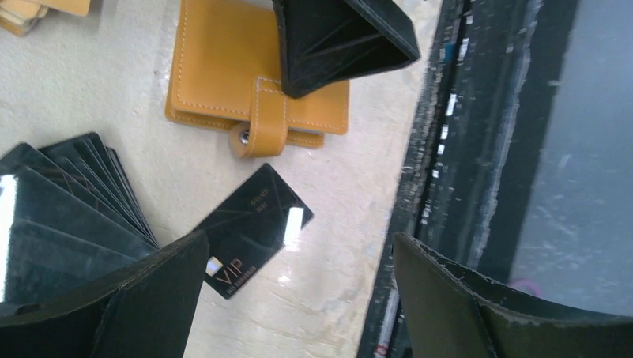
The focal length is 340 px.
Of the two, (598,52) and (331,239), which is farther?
(598,52)

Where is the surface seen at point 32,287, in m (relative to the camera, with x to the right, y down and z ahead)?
(-0.148, 0.057, 0.175)

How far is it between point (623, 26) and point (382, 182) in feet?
0.97

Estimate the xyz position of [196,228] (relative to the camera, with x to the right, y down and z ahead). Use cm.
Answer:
(-7.8, 3.2, 22.0)

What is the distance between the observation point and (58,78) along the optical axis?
18.7 cm

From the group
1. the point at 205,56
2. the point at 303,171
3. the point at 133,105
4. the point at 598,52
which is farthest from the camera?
the point at 598,52

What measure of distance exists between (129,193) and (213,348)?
122 millimetres

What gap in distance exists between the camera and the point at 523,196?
1.013ft

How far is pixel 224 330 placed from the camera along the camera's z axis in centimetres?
23.5

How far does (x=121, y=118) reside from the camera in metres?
0.20

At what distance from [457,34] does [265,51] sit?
0.17 m

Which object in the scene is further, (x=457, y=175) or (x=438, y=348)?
(x=457, y=175)

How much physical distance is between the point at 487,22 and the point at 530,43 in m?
0.05

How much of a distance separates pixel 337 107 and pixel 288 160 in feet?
0.17

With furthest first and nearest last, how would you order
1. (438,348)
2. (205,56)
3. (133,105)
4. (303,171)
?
(303,171) > (133,105) > (205,56) > (438,348)

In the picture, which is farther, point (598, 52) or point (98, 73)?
point (598, 52)

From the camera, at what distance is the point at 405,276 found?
0.12m

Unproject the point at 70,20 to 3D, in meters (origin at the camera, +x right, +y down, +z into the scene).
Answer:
(-0.135, -0.087, 0.186)

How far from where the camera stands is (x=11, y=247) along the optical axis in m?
0.17

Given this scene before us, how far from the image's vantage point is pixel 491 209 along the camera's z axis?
0.30 meters

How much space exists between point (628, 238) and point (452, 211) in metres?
0.24

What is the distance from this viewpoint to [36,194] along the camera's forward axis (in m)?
0.17

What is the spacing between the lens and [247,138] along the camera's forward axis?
0.646 ft
